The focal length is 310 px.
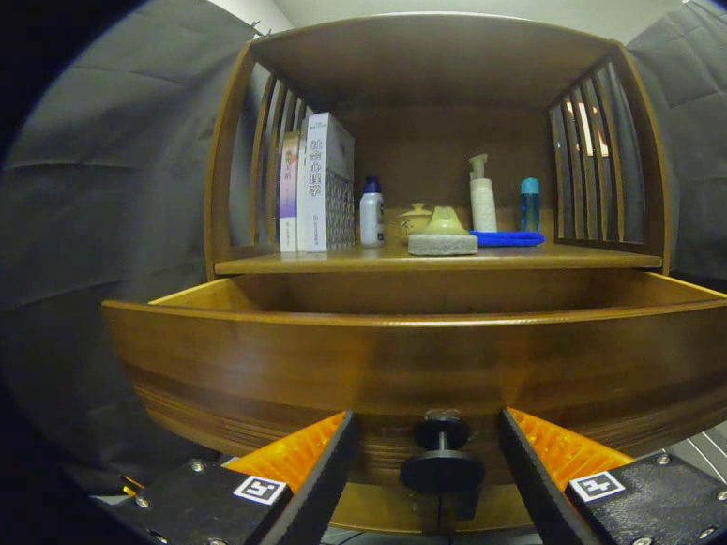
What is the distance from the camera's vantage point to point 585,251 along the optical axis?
316 millimetres

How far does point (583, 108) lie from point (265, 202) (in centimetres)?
57.4

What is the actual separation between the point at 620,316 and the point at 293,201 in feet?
1.56

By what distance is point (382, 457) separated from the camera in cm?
14.5

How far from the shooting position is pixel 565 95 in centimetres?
41.5

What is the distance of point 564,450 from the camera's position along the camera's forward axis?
0.08 meters

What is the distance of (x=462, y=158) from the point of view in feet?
1.92

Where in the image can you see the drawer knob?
(442, 461)

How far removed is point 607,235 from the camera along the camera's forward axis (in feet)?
1.19

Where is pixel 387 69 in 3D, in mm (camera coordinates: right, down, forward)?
(18, -414, 433)

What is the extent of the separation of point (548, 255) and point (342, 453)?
28.2cm

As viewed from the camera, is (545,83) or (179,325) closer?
(179,325)

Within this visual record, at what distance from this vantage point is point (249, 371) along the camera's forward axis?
0.16m

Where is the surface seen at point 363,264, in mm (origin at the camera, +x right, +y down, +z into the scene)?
(0, -8, 301)

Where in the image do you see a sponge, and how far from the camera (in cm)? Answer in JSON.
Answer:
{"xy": [443, 244], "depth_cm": 29.5}

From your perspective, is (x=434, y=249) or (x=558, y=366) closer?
(x=558, y=366)

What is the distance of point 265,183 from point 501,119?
514 millimetres

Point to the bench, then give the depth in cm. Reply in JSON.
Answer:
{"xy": [567, 258], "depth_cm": 25.6}

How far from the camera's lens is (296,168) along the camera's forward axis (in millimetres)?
478

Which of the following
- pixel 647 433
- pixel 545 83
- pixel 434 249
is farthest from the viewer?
pixel 545 83
